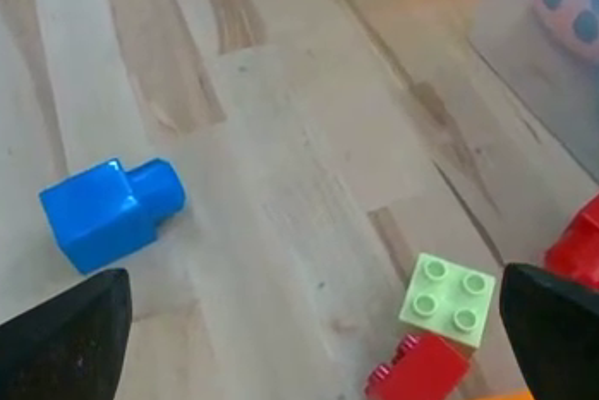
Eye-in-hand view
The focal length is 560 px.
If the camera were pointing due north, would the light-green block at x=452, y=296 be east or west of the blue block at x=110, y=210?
East

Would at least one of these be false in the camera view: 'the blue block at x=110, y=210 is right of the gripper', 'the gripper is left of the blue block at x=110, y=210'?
Yes

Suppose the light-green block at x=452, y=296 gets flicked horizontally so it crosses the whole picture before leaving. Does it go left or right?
Left

